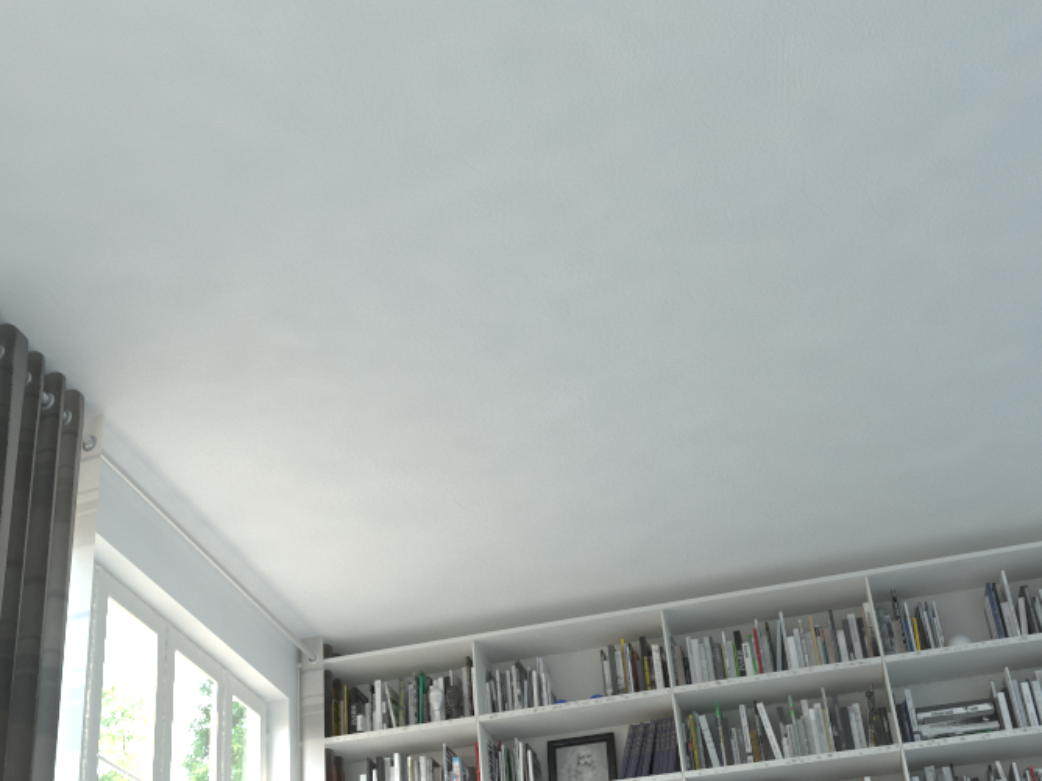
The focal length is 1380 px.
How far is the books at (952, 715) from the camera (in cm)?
552.2
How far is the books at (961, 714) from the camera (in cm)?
553.6
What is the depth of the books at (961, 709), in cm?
555.2
